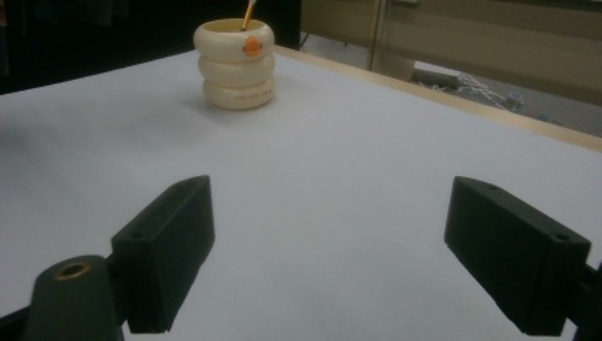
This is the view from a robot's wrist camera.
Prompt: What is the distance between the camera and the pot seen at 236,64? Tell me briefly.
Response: Looks like 0.381 meters.

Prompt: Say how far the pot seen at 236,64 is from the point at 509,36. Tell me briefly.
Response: Looks like 1.457 meters.

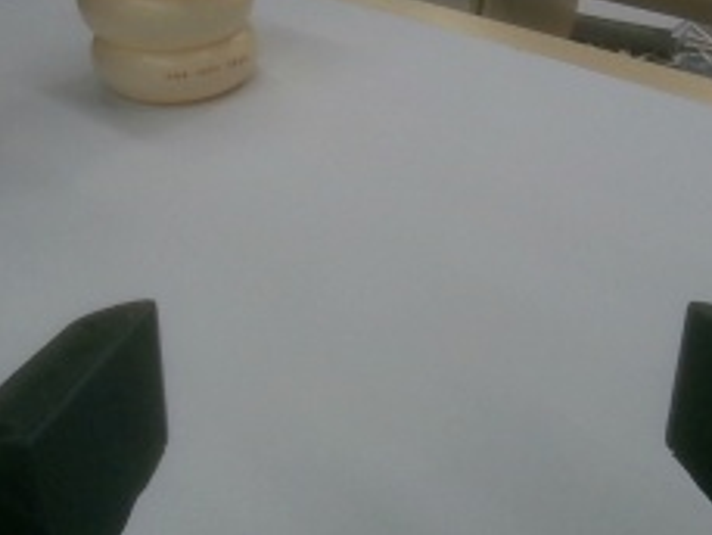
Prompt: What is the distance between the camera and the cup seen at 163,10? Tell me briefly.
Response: Looks like 0.372 meters.

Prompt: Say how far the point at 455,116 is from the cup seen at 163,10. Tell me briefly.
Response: Looks like 0.174 meters.

